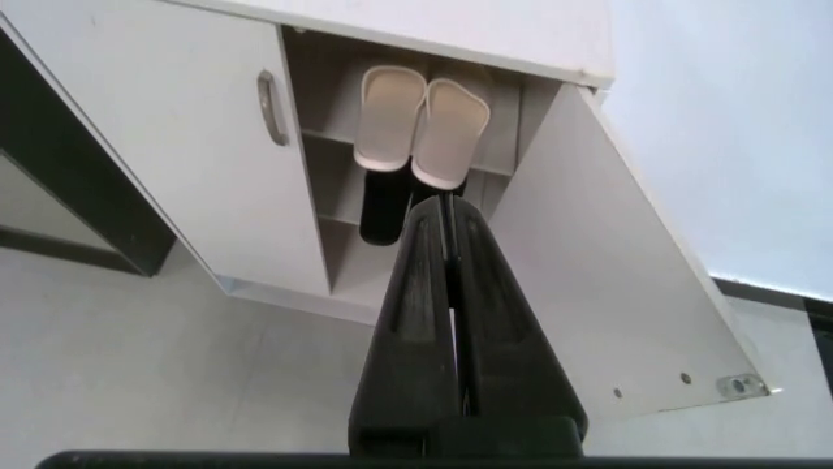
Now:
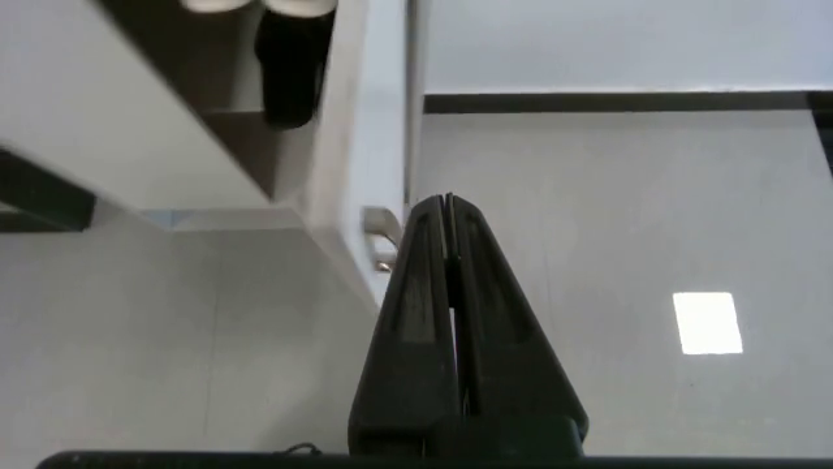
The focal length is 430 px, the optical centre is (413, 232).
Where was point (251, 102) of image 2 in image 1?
[352, 216]
